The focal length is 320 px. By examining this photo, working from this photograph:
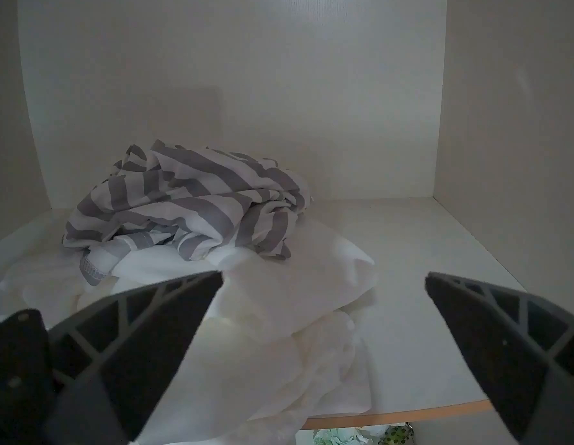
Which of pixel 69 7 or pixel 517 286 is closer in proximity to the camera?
pixel 517 286

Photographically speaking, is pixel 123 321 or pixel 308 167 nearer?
pixel 123 321

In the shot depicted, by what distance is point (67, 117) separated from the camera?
2.187ft

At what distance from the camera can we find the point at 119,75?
62.4cm

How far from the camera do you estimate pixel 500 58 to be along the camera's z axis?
1.255 feet

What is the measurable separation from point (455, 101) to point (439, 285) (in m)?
0.58

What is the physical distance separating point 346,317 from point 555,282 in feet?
0.84

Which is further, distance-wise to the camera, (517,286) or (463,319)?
(517,286)

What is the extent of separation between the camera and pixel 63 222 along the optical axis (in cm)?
67.8

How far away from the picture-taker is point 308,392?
25.9cm

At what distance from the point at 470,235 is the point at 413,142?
24.4 cm

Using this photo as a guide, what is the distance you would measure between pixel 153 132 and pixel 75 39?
262 millimetres

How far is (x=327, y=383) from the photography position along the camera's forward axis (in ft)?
0.88

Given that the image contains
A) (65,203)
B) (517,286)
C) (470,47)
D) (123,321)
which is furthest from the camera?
(65,203)

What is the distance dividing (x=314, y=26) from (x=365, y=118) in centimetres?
21.1

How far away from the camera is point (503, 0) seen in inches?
13.71

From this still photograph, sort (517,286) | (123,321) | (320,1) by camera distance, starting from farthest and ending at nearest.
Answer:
1. (320,1)
2. (517,286)
3. (123,321)

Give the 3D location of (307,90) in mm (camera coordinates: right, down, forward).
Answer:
(38, -270, 618)

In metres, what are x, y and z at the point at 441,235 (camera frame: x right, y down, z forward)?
(0.272, 0.028, 0.528)

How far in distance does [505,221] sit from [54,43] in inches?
36.72

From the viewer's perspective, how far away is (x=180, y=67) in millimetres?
613

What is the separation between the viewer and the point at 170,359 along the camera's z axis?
3.42 inches

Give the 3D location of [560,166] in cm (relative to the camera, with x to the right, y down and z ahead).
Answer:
(31.0, -5.9, 29.5)
